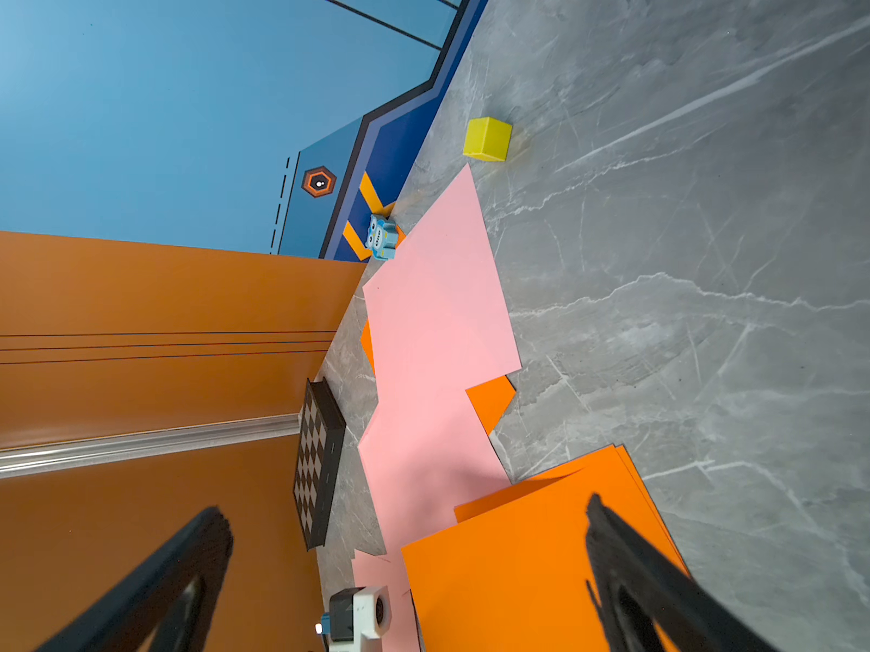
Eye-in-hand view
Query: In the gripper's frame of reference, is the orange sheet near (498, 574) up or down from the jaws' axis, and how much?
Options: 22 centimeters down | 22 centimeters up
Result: 22 centimeters down
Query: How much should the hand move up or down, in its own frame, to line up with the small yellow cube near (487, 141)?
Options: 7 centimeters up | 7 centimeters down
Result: 7 centimeters up
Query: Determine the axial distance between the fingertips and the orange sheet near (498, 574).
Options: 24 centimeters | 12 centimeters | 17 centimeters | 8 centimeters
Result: 12 centimeters
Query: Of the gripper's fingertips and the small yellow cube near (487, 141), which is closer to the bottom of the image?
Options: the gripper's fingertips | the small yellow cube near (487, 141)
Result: the gripper's fingertips
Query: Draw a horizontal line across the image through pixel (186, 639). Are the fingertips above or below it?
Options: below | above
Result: above
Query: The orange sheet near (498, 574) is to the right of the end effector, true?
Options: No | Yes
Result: Yes
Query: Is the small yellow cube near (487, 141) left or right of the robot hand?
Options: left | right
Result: right
